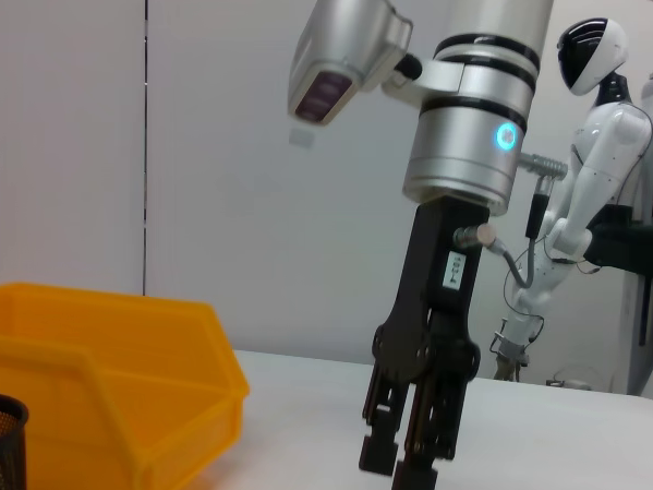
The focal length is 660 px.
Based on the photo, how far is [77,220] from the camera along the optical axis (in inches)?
32.64

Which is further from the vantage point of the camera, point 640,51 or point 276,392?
point 640,51

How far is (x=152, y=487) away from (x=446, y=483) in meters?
0.217

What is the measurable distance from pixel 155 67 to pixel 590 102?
173.1 centimetres

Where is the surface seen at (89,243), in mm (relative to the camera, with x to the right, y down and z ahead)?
(-296, -1, 831)

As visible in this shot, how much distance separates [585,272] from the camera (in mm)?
2202

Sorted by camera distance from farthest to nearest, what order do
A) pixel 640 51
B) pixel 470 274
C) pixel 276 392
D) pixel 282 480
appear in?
1. pixel 640 51
2. pixel 276 392
3. pixel 282 480
4. pixel 470 274

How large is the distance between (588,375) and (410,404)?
180.1 cm

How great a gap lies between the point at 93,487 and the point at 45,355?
0.080 meters

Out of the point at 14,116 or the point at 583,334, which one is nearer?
the point at 14,116

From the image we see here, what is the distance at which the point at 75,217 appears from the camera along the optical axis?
2.719 ft

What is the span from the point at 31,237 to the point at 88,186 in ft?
0.341

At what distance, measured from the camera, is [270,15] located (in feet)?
2.561

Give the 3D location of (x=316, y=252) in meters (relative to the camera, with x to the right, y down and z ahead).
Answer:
(-0.012, 0.009, 0.796)

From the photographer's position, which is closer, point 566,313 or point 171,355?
point 171,355

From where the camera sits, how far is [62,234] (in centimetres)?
83.3

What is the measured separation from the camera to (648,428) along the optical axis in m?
0.605

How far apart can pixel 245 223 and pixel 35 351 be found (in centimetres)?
44.8

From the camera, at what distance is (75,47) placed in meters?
0.799

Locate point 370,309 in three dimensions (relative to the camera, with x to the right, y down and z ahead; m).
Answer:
(0.052, 0.077, 0.791)

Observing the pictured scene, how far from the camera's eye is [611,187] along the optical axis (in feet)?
5.688

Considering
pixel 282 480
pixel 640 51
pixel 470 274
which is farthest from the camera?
pixel 640 51

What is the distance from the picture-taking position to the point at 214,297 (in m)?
0.823
